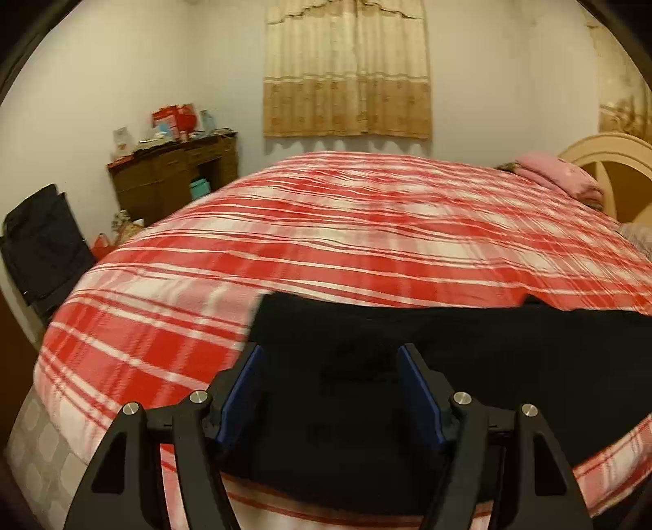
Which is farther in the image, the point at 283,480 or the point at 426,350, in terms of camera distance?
the point at 426,350

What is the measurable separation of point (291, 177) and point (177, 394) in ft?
1.826

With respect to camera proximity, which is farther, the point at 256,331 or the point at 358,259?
the point at 358,259

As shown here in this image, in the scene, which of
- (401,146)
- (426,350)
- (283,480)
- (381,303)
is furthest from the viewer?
(401,146)

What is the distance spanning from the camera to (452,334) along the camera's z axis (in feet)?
0.570

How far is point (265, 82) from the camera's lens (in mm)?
1748

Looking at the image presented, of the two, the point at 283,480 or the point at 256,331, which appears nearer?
the point at 283,480

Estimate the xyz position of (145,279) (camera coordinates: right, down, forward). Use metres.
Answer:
(-0.197, -0.002, 0.219)

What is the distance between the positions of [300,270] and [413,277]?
118 mm

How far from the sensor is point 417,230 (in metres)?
0.364

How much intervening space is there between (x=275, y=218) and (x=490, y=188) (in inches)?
29.52

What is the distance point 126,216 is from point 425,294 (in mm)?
2064

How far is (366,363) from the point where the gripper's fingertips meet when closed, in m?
0.040

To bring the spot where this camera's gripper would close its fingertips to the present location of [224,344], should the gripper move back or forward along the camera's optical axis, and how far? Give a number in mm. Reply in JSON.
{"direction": "forward", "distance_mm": 41}

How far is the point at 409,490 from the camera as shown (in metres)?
0.088

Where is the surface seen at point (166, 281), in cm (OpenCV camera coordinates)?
(-16.5, 0.1, 21.7)

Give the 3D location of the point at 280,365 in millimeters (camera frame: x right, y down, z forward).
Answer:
(-32, 55, 155)

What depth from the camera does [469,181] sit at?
76.3cm

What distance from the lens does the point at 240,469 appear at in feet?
0.324

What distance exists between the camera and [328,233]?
340 mm

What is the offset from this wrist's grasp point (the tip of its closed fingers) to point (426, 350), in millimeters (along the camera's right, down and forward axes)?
(71, 15, 37)

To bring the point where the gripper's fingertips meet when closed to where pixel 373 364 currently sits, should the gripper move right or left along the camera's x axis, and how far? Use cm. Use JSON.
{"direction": "right", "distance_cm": 3.0}

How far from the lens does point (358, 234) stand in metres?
0.343

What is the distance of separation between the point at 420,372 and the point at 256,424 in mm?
94

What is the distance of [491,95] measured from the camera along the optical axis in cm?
148.0

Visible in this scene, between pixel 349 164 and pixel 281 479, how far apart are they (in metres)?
0.992

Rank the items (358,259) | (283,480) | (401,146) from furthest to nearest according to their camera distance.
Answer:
1. (401,146)
2. (358,259)
3. (283,480)
